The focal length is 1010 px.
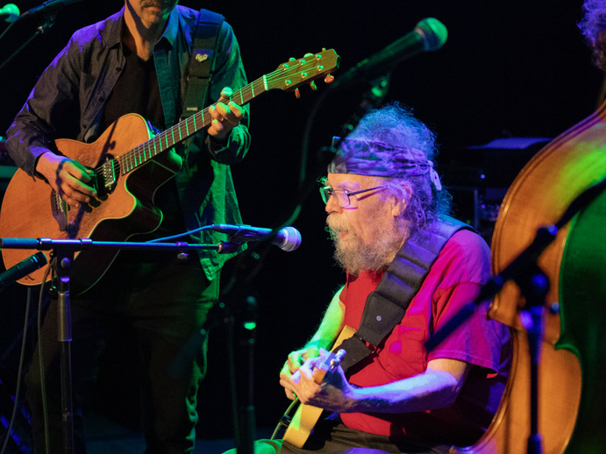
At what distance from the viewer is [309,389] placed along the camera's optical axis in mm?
2619

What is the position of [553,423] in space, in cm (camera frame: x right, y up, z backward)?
(51, -40, -205)

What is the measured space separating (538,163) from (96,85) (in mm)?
2285

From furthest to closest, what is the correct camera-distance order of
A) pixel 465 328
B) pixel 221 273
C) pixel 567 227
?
pixel 221 273, pixel 465 328, pixel 567 227

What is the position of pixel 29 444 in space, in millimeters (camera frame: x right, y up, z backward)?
(-1356, -1081, -5084)

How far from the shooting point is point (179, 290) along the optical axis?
3.75 meters

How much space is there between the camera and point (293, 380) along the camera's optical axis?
8.81 ft

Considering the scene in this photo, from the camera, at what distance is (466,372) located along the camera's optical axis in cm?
275

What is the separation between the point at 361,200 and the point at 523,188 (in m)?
0.99

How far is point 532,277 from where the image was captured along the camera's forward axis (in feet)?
6.28

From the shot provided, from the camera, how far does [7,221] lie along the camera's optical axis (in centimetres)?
421

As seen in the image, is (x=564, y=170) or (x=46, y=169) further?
(x=46, y=169)

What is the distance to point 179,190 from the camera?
3772 mm

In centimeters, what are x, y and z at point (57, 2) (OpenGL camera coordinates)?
(-86, 79, -360)

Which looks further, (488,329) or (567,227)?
(488,329)

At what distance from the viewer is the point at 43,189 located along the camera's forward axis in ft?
13.4

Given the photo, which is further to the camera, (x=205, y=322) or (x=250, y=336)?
(x=205, y=322)

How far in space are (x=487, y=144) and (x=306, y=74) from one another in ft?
8.52

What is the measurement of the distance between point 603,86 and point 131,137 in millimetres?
2058

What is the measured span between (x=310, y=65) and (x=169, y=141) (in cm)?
64

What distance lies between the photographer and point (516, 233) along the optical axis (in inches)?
82.8

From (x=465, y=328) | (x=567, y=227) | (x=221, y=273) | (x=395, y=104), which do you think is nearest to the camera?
(x=567, y=227)

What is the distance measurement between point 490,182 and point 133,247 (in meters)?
2.88
